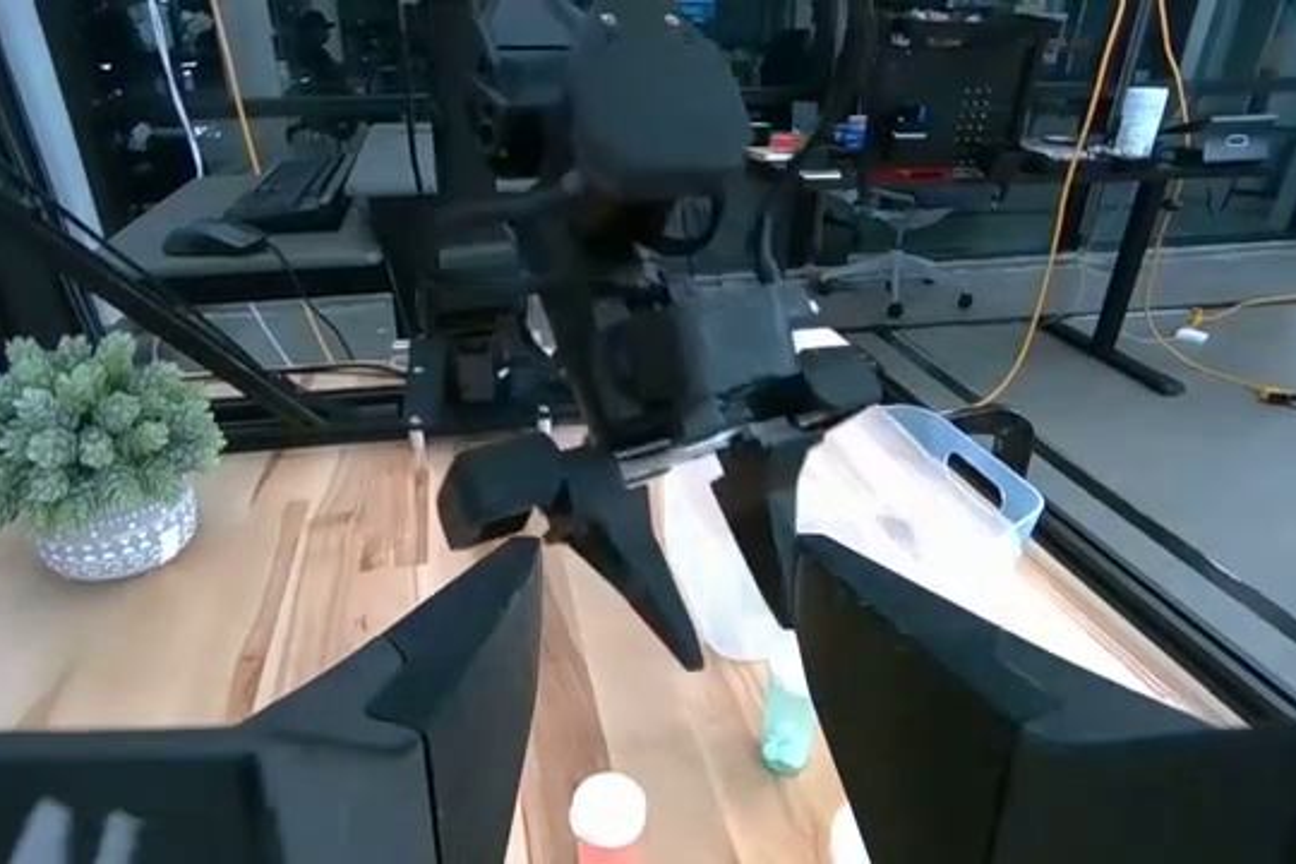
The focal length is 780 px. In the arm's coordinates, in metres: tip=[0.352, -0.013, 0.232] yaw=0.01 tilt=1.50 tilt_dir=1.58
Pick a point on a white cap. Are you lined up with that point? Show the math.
White cap: at (606, 814)
Where the gripper would land if lowered vertically: below the image
Error right in the image ≈ -0.011 m
Error up in the image ≈ 0.090 m
Image right, in the arm's axes = (cos(yaw), sin(yaw)) = (cos(0.01), sin(0.01)) = (1.000, 0.010)
Image up, in the arm's axes = (-sin(yaw), cos(yaw)) = (-0.010, 1.000)
Move = error right * image right + error up * image up = -0.011 * (1.000, 0.010) + 0.090 * (-0.010, 1.000) = (-0.012, 0.090) m
New position = tip + move = (0.352, -0.013) + (-0.012, 0.090) = (0.340, 0.077) m
Distance to move = sqrt((-0.012)^2 + 0.090^2) = 0.091 m
Lined up (within 0.02 m)? 0.091 >= 0.02, so no
